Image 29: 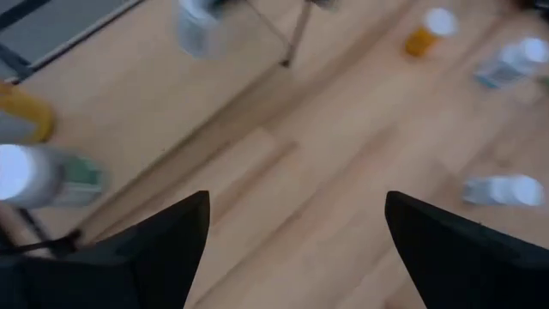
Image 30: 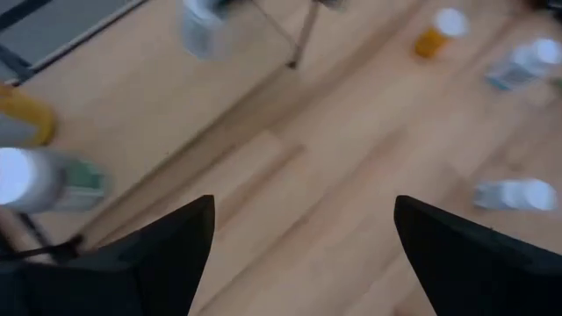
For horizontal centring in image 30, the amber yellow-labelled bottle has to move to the right.
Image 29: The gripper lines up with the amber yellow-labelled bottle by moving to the left.
